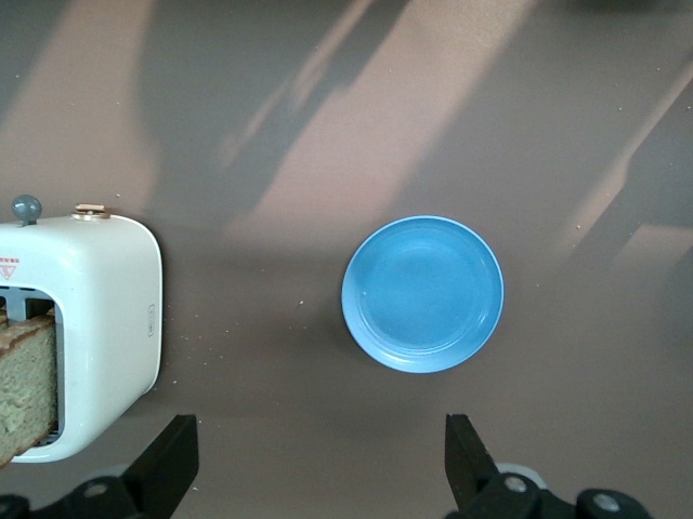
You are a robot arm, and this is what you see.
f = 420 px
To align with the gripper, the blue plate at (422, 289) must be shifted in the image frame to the left.
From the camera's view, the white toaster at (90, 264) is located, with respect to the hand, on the left.
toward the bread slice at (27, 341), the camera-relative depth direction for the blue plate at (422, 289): closer
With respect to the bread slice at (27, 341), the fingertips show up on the right side of the frame.
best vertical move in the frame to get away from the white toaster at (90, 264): down
